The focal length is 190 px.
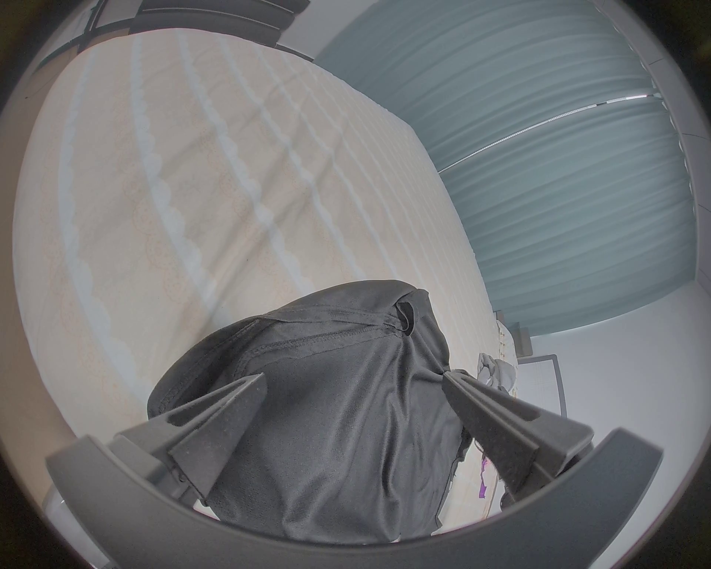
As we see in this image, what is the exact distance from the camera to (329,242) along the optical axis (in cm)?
21.2

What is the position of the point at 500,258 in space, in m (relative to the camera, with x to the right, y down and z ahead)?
(1.148, -0.207, 1.288)

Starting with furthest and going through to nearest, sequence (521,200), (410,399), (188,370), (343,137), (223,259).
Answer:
1. (521,200)
2. (343,137)
3. (410,399)
4. (223,259)
5. (188,370)

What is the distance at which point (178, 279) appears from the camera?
0.100 meters

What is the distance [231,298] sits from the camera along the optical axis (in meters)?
0.125

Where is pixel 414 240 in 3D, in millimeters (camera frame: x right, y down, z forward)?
(123, -91, 386)

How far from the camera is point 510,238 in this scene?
118.0 cm

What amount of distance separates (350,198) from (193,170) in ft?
0.635

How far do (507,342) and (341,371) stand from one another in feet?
4.762

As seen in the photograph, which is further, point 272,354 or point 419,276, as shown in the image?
point 419,276

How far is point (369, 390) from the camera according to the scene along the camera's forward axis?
7.34 inches

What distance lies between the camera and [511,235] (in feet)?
3.825

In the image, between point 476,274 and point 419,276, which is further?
point 476,274

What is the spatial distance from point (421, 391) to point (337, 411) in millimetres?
161

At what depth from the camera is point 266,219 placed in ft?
0.523

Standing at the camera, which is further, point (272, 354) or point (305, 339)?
point (305, 339)

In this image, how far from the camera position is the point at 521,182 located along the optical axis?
38.01 inches

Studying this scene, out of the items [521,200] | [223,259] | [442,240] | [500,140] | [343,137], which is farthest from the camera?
[521,200]

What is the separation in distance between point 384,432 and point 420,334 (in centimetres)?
15.4

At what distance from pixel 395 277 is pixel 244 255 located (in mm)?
215

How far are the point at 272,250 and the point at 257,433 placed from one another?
0.144 m

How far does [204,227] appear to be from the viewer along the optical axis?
0.390 ft

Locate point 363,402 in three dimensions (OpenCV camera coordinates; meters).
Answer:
(0.009, 0.119, 0.176)
